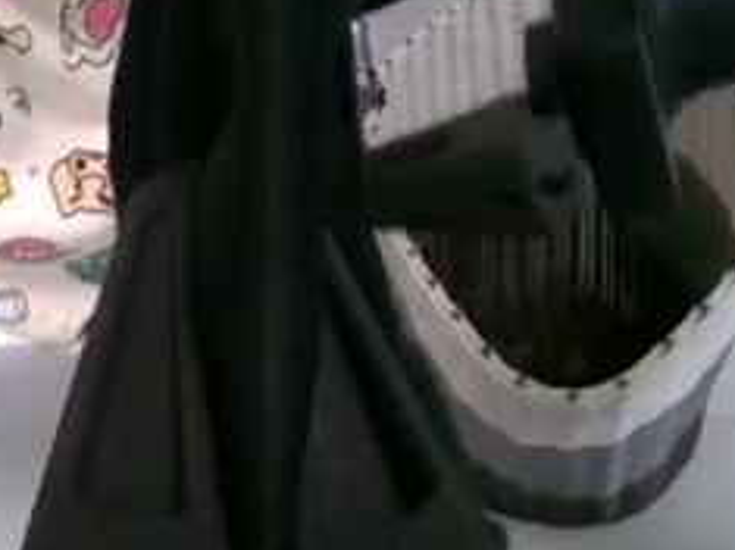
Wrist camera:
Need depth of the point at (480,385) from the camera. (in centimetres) Roughly 86.0 cm.
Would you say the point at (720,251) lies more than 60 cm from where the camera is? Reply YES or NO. YES
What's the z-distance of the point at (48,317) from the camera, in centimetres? That's 64.9 cm.
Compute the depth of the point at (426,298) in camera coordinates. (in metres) Depth: 0.859 m.
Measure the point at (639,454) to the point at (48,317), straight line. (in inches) roughly 22.4 in
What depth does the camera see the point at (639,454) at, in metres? Its depth is about 0.984 m.
